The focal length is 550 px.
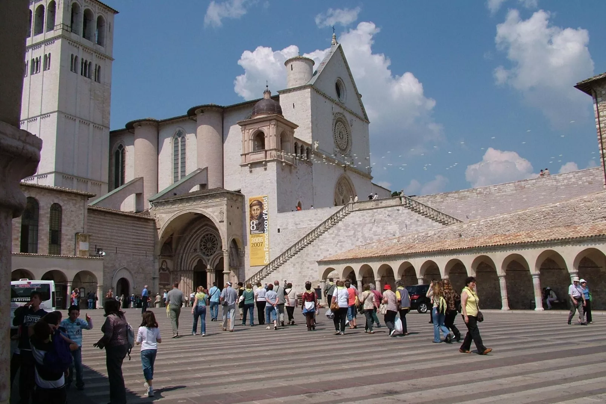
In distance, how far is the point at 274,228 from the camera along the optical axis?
118 feet

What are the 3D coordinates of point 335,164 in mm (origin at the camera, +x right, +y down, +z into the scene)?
(2525, -2934, 42406)

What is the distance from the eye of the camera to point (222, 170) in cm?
4294

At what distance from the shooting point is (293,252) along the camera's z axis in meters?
33.4

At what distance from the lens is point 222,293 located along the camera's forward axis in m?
15.5

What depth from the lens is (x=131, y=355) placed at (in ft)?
37.2

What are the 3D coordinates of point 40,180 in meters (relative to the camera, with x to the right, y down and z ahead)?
(-20.81, -1.69, 43.53)

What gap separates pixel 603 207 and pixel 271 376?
18218 mm

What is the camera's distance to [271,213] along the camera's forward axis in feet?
119

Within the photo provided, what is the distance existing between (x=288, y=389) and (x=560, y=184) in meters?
25.0

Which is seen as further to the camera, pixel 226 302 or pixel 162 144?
pixel 162 144

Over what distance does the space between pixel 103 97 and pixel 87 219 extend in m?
18.4

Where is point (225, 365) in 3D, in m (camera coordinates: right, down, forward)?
(-1.32, 2.80, 9.38)

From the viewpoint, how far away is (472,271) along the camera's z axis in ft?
77.4

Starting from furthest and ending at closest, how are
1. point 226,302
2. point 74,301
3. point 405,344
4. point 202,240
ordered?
1. point 202,240
2. point 74,301
3. point 226,302
4. point 405,344

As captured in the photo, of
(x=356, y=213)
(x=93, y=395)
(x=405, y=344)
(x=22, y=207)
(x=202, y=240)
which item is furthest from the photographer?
(x=202, y=240)

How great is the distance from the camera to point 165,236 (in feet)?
128

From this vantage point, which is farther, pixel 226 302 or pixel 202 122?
pixel 202 122

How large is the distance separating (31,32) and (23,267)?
27.3 metres

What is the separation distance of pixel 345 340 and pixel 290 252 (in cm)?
2078

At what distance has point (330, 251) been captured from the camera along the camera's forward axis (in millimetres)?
32500

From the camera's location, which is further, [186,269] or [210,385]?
[186,269]

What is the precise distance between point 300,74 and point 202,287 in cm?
2863
